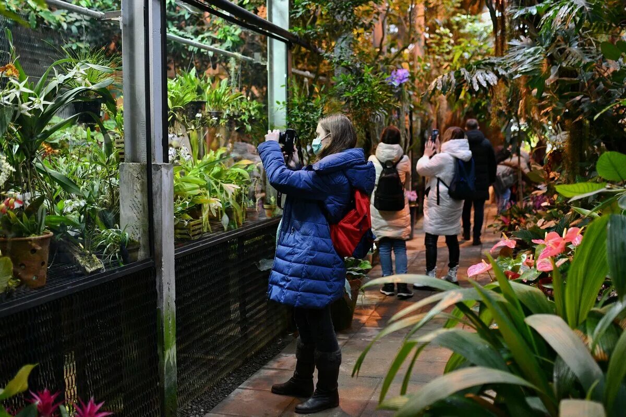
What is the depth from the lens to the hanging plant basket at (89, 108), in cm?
318.2
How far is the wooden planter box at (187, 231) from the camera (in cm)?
387.6
